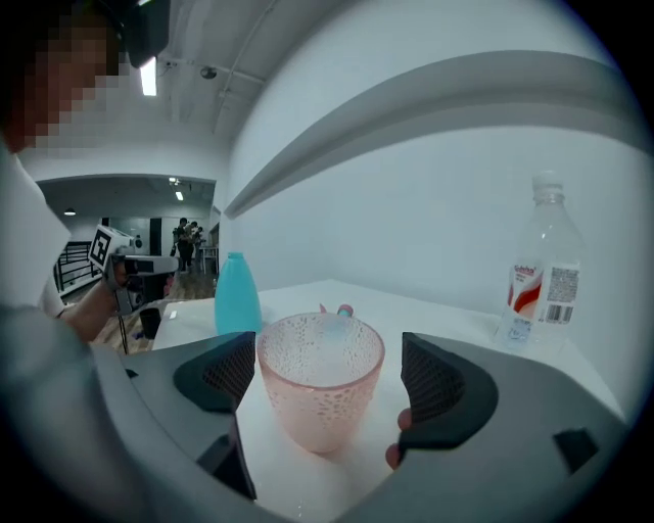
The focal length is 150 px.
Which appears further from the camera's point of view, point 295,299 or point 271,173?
point 271,173

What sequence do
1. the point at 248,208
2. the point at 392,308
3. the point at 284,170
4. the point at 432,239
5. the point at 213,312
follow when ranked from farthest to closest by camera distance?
the point at 248,208, the point at 284,170, the point at 432,239, the point at 392,308, the point at 213,312

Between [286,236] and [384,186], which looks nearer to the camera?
[384,186]

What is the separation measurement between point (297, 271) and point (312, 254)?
194mm

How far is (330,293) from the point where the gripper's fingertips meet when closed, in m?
0.39

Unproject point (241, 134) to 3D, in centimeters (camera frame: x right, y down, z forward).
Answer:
(-129.4, -198.3, 185.3)

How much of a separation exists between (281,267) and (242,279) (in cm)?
96.8

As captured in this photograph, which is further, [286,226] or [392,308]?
[286,226]

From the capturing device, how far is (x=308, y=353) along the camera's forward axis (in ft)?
0.35

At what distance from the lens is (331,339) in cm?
10.6

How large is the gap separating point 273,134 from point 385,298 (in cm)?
134.4

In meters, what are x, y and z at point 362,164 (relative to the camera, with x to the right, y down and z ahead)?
(0.170, -0.420, 0.607)

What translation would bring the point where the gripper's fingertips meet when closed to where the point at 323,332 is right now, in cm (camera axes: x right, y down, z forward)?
(0.7, 0.0, 0.0)

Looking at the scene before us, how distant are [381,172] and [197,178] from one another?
11.827 feet

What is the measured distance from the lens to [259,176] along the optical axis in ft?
3.96

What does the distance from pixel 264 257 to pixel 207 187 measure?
4.30 meters

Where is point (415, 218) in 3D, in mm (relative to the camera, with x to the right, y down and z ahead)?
(310, -142, 467)

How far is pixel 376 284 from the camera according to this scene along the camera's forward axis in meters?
0.59

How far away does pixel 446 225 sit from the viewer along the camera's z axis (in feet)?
1.30

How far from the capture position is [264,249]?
1.44m

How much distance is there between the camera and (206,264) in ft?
12.77

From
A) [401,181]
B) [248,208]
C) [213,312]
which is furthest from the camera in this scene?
[248,208]

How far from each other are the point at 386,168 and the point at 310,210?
19.55 inches

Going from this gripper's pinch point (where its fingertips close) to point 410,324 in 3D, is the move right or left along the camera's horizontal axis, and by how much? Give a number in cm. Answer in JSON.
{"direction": "right", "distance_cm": 18.8}

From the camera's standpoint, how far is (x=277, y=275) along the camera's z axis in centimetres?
124.4

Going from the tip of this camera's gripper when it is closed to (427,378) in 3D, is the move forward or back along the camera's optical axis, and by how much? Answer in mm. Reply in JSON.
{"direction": "back", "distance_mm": 59}

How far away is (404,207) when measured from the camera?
493mm
